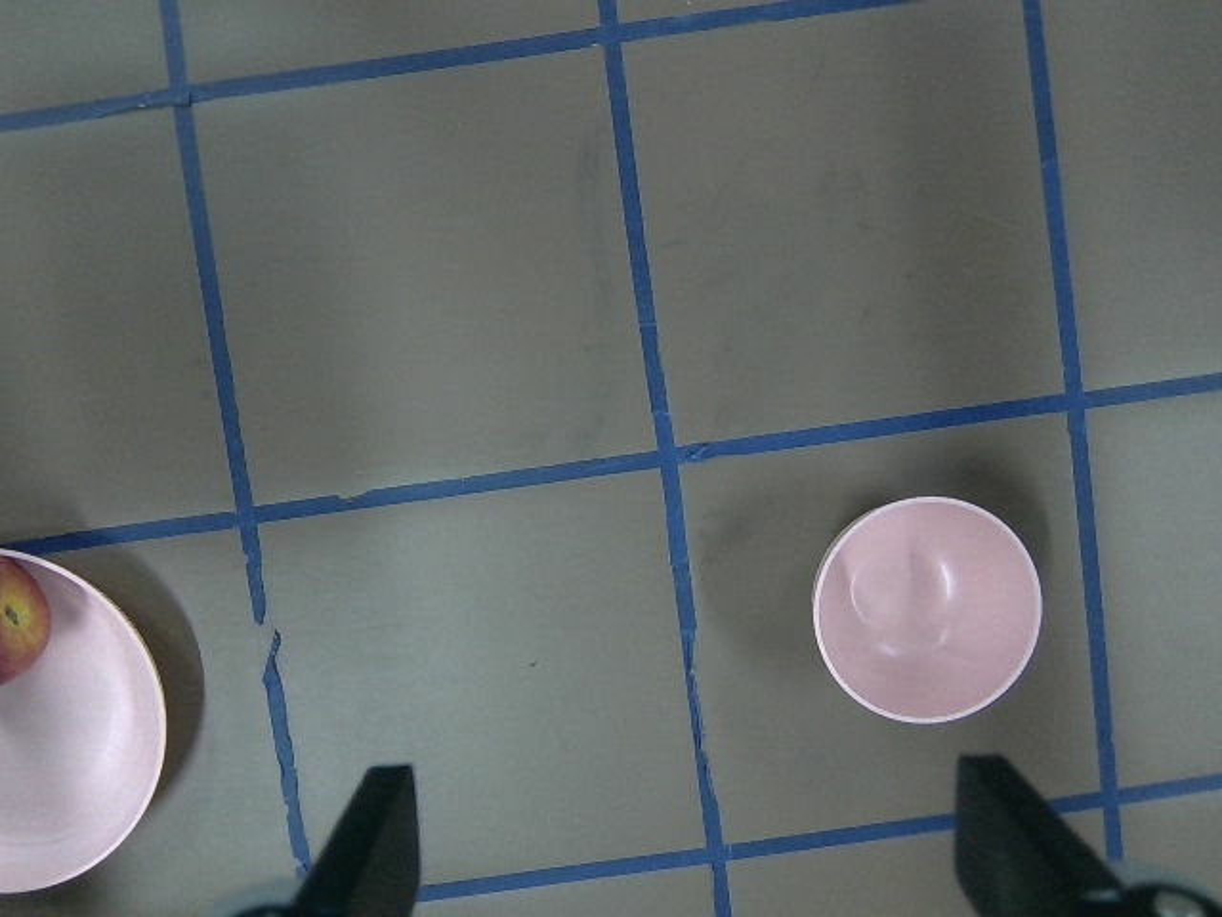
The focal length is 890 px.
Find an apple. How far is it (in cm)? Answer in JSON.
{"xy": [23, 602], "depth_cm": 47.8}
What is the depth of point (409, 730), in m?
0.517
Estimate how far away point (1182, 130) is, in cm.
49.4
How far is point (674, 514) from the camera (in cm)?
50.9
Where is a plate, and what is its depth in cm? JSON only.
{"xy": [83, 717], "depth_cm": 51.0}
